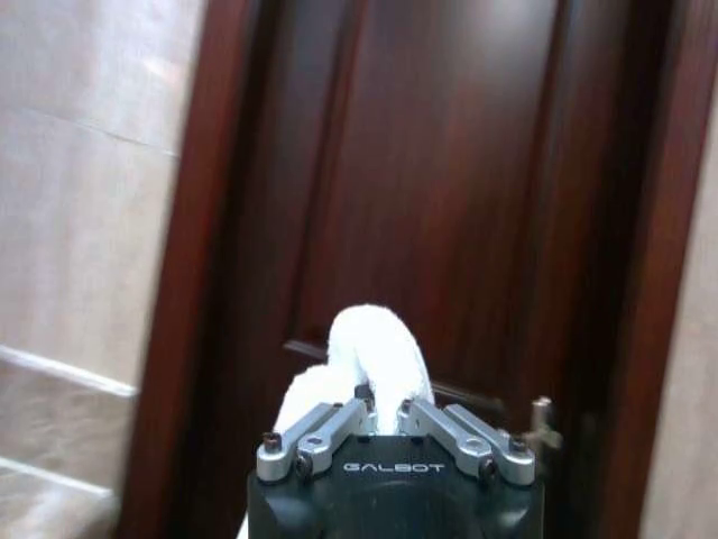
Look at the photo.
the point at 204,197 depth from viewpoint: 58.8 cm
the point at 39,240 z-depth: 60.1 cm
estimated 3D distance, the point at 108,509 to the point at 381,74: 72.0 cm
